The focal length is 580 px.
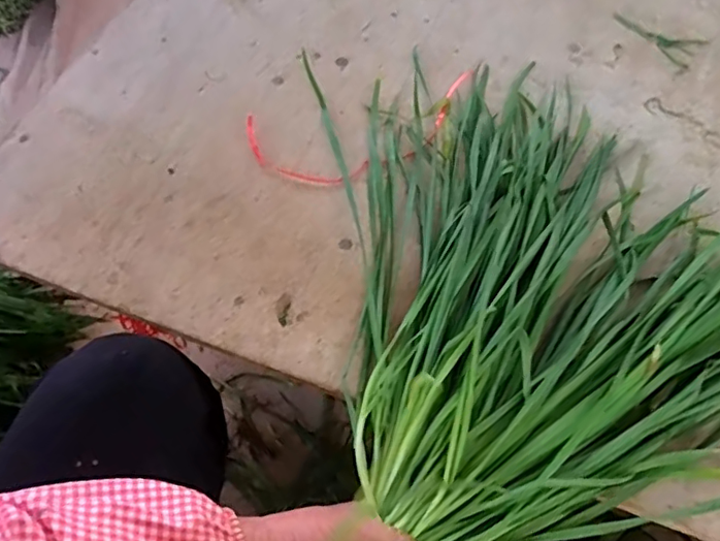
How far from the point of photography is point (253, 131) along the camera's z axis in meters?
0.515

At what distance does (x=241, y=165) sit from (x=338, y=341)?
0.183m

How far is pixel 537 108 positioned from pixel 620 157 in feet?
0.293

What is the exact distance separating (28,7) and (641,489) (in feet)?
4.288

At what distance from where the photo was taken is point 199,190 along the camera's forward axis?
1.626ft

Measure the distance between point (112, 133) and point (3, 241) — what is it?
0.433 ft

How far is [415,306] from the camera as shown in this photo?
41.7 cm

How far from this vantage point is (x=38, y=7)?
1138 mm

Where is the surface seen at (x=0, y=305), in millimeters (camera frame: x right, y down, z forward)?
(-469, 45, 751)

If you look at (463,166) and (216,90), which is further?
(216,90)

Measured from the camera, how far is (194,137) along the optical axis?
1.704ft

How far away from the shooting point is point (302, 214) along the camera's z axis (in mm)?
487

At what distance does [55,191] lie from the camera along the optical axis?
48.8 cm

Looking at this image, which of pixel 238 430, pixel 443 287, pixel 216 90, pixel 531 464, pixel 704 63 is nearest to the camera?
pixel 531 464

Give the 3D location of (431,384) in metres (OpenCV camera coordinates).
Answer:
(0.048, 0.076, 0.384)

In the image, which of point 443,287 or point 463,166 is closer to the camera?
point 443,287

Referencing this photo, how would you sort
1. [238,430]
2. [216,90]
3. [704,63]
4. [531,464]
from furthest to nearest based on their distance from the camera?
1. [238,430]
2. [704,63]
3. [216,90]
4. [531,464]

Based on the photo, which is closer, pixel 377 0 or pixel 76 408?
pixel 76 408

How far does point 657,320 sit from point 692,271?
0.049 m

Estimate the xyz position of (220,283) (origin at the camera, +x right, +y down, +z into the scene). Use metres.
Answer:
(-0.110, 0.010, 0.454)

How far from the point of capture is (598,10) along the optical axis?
0.632 metres

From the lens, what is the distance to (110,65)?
0.557m

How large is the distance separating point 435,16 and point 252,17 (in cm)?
19.7
